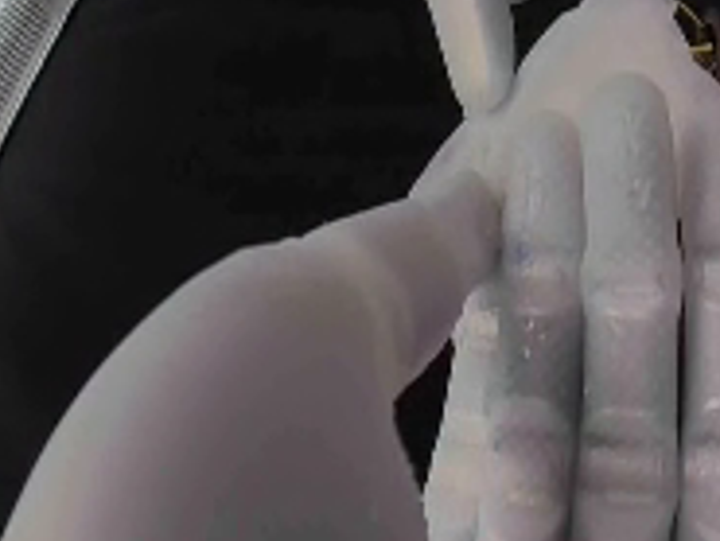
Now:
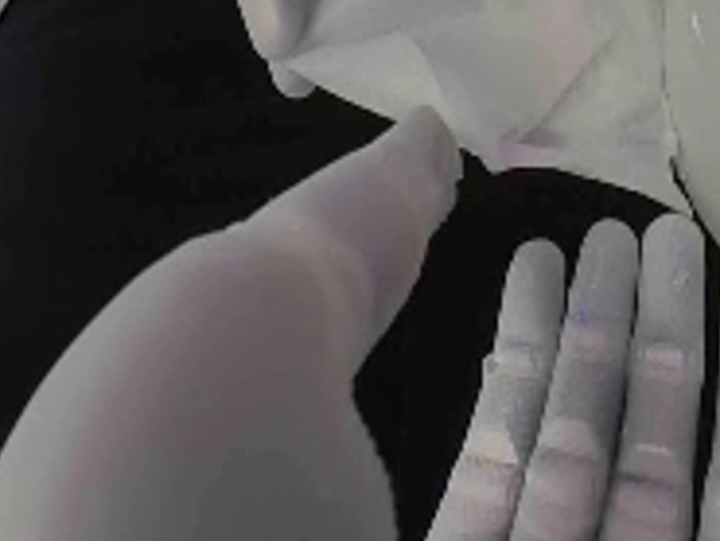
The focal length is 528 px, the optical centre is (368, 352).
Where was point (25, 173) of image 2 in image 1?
[96, 154]
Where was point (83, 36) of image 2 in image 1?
[162, 26]
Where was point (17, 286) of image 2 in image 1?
[81, 264]
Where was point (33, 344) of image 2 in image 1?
[92, 324]
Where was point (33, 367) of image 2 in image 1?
[90, 347]
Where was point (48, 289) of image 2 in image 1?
[111, 273]
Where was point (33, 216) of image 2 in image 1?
[101, 197]
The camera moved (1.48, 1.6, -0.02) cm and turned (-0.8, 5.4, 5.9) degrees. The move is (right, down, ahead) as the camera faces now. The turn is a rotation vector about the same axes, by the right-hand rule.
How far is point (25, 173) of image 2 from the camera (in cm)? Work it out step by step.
Same point in image 1: (96, 154)
Lens distortion: too large to triangulate
Depth by eye ~ 98.1 cm
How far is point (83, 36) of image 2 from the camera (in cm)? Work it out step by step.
Same point in image 1: (162, 26)
Lens distortion: too large to triangulate
Depth by eye ~ 105.4 cm
